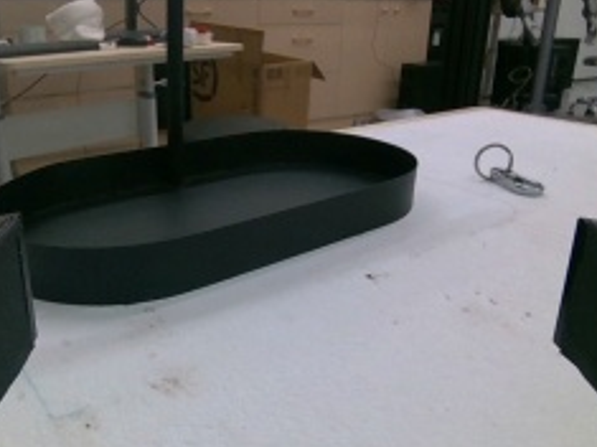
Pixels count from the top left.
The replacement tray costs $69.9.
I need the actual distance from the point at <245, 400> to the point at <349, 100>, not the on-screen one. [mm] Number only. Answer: 3238
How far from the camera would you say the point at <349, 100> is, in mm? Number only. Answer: 3319
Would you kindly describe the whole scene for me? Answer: A black tray with a raised rim and an upright black post sits on a white, slightly marked work surface, with a metal ring and clip lying to its right. Dark gripper fingers show at the left and right edges. Behind are another table, cardboard boxes and pale cabinets in what looks like a lab or workshop.
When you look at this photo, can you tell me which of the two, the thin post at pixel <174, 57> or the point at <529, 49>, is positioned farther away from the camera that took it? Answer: point at <529, 49>
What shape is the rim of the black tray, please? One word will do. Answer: Oval
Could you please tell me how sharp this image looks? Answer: Slightly blurry and grainy
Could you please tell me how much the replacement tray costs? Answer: $69.9
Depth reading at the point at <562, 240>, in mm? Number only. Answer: 351
